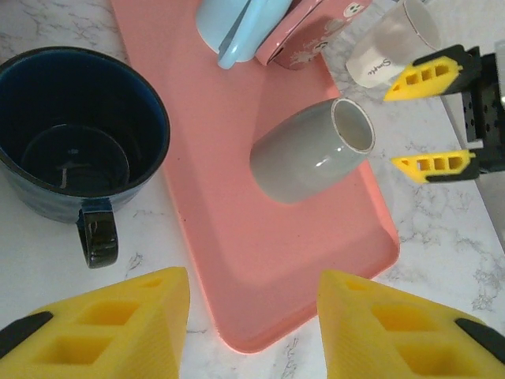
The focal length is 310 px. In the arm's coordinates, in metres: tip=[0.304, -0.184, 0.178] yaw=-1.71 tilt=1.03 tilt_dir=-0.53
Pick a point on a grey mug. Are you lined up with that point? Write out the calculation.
Grey mug: pixel (304, 154)
Where the gripper would land if lowered straight down: (136, 302)
Error right in the image ≈ 0.104 m
Error up in the image ≈ 0.120 m
Image right, in the arm's axes = (cos(yaw), sin(yaw)) = (cos(-1.71), sin(-1.71)) = (-0.139, -0.990)
Image up, in the arm's axes = (-sin(yaw), cos(yaw)) = (0.990, -0.139)
Move = error right × image right + error up × image up = 0.104 × (-0.139, -0.990) + 0.120 × (0.990, -0.139) = (0.104, -0.120) m
Target = tip + move = (0.304, -0.184) + (0.104, -0.120) = (0.408, -0.304) m
Distance to move = √(0.104² + (-0.120)²) = 0.159 m
Lined up (within 0.02 m)? 0.159 ≥ 0.02, so no
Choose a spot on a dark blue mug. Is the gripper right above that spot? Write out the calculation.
Dark blue mug: pixel (79, 142)
Where the gripper would land if lowered straight down: (136, 302)
Error right in the image ≈ -0.061 m
Error up in the image ≈ 0.112 m
Image right, in the arm's axes = (cos(yaw), sin(yaw)) = (cos(-1.71), sin(-1.71)) = (-0.139, -0.990)
Image up, in the arm's axes = (-sin(yaw), cos(yaw)) = (0.990, -0.139)
Move = error right × image right + error up × image up = -0.061 × (-0.139, -0.990) + 0.112 × (0.990, -0.139) = (0.119, 0.045) m
Target = tip + move = (0.304, -0.184) + (0.119, 0.045) = (0.423, -0.139) m
Distance to move = √(0.119² + 0.045²) = 0.127 m
Lined up (within 0.02 m)? 0.127 ≥ 0.02, so no
